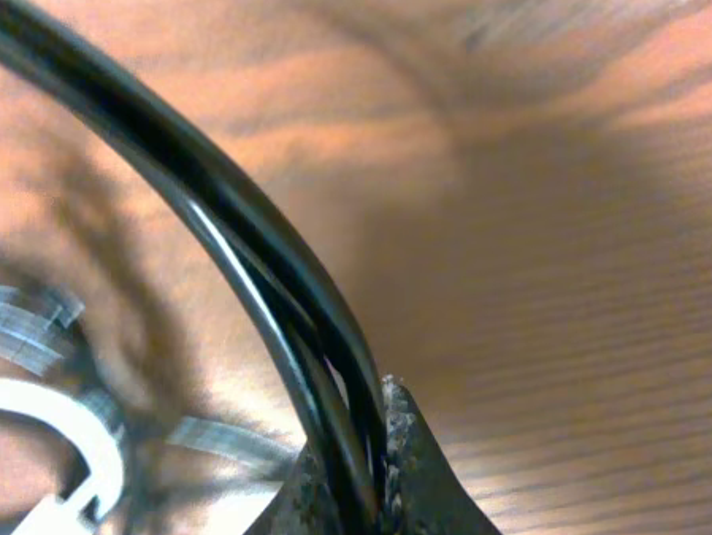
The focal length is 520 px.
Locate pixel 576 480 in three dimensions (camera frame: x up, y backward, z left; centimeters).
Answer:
(-6.2, -14.9, -6.4)

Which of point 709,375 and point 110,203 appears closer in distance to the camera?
point 709,375

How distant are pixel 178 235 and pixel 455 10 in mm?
123

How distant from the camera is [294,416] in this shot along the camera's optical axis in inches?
6.21

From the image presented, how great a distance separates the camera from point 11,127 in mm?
182

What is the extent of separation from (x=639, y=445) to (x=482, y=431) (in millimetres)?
46

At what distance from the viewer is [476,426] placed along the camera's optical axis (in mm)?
154

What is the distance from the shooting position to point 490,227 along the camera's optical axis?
16.4 cm

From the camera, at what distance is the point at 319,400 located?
0.227 ft

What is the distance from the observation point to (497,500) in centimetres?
15.0

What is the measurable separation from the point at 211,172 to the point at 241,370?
0.111m

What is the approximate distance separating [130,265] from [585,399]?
149 millimetres

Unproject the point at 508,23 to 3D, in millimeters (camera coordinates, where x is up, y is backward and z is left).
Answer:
(85, -176, -53)

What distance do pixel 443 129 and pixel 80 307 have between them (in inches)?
5.24

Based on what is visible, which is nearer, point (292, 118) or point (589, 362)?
point (589, 362)

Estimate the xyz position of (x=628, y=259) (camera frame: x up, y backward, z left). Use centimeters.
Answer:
(0.3, -15.9, -8.5)

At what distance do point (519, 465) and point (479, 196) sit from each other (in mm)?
83

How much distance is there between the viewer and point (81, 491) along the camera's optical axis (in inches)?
6.23

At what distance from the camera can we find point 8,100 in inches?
7.23

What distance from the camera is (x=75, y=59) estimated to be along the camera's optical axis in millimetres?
56
